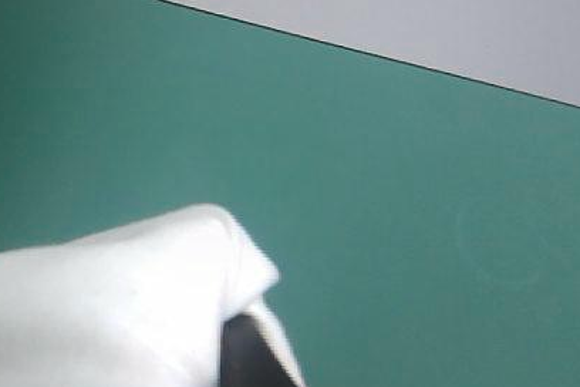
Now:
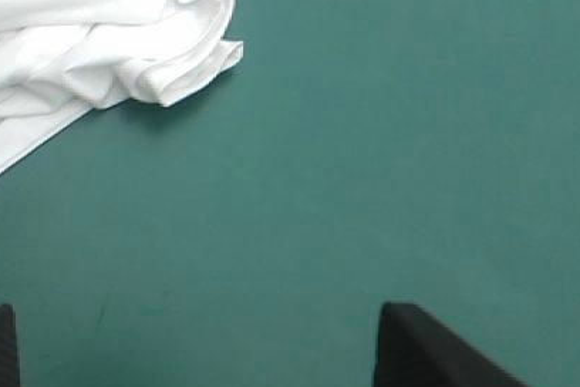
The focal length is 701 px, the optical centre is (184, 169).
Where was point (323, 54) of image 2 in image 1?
[429, 364]
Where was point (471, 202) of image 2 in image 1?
out of view
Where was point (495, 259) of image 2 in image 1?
out of view
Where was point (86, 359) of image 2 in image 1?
out of view
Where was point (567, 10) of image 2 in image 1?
out of view
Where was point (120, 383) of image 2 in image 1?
out of view
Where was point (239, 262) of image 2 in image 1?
out of view
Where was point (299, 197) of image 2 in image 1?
out of view
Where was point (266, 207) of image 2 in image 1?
out of view
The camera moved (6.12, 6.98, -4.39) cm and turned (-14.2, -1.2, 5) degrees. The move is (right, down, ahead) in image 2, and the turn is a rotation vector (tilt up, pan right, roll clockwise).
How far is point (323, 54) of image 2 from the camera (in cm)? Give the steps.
In image 1: (429, 364)
Lens distortion: small
Without the rotation = (429, 364) rotated by (14.2, 1.2, -5) degrees = (445, 165)
Parallax in x = 445 - 323 = 122 px
Pixels from centre = 445 - 184 = 261 px
Depth = (focal length × move right - pixels from centre × move ahead) / parallax = (701 × 6.12 - 261 × (-4.39)) / 122 = (4290.12 - (-1145.79)) / 122 = 5435.91 / 122 = 44.6 cm
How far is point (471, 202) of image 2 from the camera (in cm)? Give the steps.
In image 1: out of view, so can't triangulate
Depth by eye ≈ 43.0 cm
